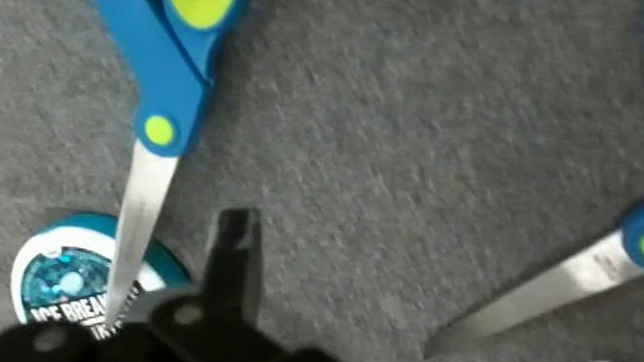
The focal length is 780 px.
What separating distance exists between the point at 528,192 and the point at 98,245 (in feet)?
0.542

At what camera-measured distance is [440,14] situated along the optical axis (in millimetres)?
235

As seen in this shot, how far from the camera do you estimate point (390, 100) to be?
25.3 cm

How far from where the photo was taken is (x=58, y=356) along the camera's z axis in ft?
0.337

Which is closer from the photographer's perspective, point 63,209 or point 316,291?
point 316,291

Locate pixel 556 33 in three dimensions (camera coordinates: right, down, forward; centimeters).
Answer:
(6.8, -4.3, 22.5)

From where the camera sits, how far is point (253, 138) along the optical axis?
10.99 inches

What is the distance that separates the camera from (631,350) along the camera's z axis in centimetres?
26.1

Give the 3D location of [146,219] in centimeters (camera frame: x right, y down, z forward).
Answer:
(-6.6, 1.5, 29.7)

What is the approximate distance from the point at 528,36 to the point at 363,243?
96mm

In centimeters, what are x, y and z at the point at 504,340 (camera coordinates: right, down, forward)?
(6.4, 5.6, 27.6)

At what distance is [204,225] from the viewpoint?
0.305 metres

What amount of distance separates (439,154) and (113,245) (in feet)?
0.438

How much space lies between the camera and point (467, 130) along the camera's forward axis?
0.813 feet

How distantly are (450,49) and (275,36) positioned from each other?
0.059 metres

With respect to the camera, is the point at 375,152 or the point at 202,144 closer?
the point at 375,152

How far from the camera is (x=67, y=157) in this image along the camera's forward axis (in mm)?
315

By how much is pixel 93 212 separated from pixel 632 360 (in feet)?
0.693

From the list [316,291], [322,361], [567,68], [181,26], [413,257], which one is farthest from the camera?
[316,291]

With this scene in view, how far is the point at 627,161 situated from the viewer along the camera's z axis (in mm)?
233

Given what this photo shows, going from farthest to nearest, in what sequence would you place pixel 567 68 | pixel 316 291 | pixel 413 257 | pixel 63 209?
pixel 63 209, pixel 316 291, pixel 413 257, pixel 567 68

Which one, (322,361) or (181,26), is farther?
(181,26)

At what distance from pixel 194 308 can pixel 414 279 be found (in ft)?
0.567
